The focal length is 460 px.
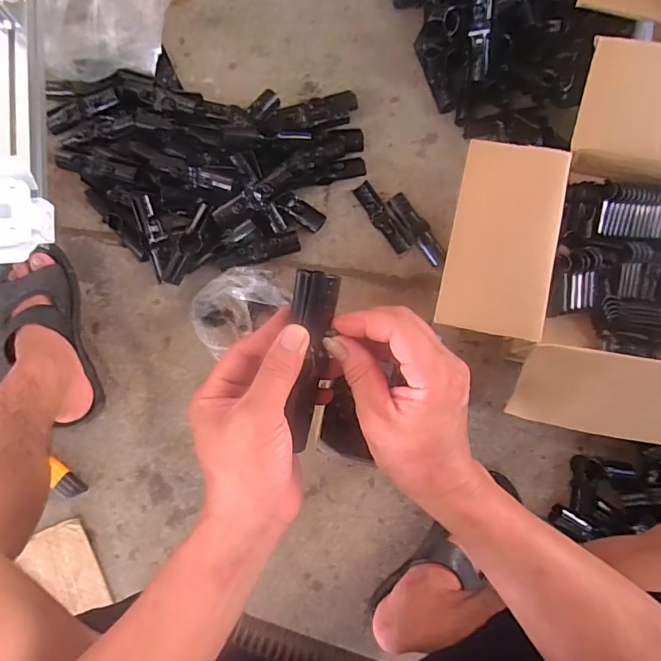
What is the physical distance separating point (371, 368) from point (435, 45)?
655 mm

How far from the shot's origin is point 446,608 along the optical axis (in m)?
0.542

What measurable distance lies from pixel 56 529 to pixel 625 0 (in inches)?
45.15

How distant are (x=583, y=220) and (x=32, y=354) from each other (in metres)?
0.773

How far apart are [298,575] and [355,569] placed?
0.284 feet

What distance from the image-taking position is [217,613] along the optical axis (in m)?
0.278

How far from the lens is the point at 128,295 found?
0.731m

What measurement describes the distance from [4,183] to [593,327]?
770 millimetres

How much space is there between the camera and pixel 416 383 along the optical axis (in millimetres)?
287

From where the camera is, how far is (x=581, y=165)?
0.656 m

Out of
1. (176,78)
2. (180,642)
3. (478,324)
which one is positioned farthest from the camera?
(176,78)

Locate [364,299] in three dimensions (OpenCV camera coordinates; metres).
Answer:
(0.054, -0.049, 0.727)

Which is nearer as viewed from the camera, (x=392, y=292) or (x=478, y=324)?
(x=478, y=324)

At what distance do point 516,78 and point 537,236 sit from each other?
1.139 ft

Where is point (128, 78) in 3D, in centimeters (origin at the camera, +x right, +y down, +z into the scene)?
(-32.6, -40.7, 73.7)

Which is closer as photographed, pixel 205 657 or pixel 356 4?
pixel 205 657

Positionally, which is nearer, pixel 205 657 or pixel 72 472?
pixel 205 657

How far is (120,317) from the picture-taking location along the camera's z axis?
740 mm

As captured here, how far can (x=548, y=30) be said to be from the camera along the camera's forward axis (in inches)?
27.84

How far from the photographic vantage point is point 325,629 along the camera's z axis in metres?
0.679

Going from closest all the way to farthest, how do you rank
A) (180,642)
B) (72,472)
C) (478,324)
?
(180,642) → (478,324) → (72,472)

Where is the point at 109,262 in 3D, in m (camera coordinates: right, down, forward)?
(-0.353, -0.108, 0.727)

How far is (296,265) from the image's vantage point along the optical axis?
2.380 feet
